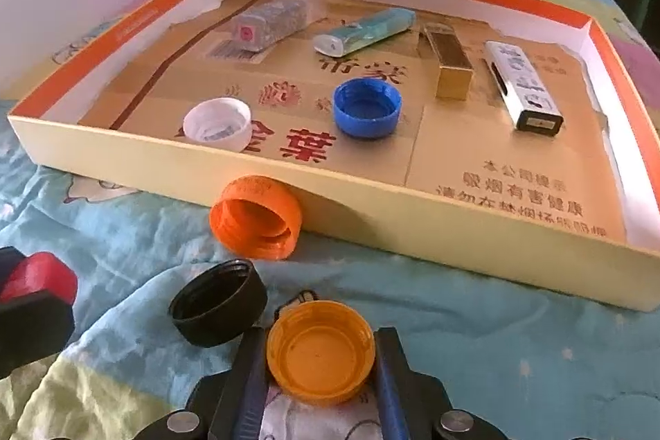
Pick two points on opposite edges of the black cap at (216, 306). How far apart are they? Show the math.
True size ≈ 2.9 cm
Opposite edges: (177, 329), (261, 280)
Apparent size = sqrt((261 - 177)^2 + (329 - 280)^2) = 97 px
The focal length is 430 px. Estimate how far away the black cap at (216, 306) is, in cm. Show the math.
Depth = focal length * true size / apparent size = 430 * 2.9 / 97 = 12.9 cm
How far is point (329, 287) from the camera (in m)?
0.140
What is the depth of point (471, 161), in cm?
17.8
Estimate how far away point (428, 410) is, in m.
0.084
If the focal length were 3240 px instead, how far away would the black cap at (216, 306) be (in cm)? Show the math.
Depth = focal length * true size / apparent size = 3240 * 2.9 / 97 = 96.9 cm
